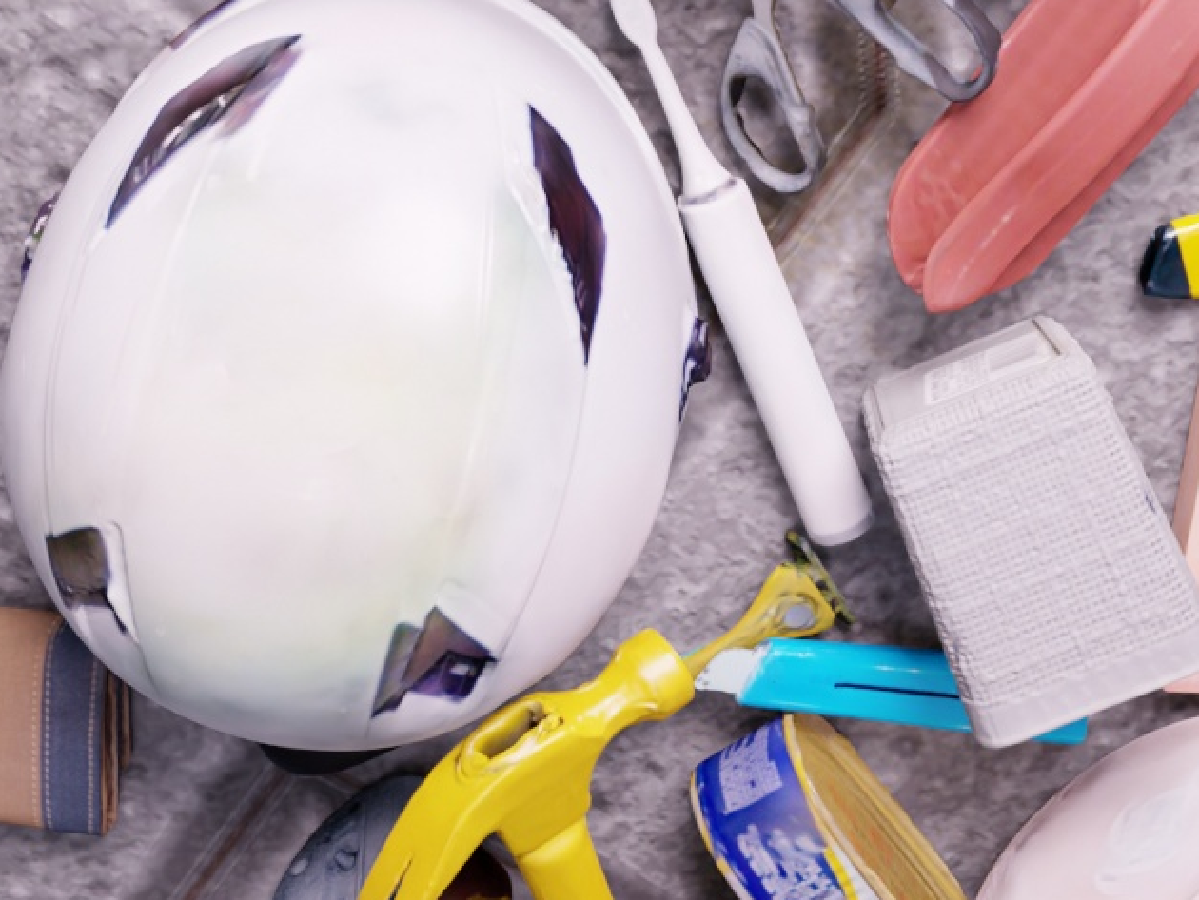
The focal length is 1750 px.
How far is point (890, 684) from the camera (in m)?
0.650
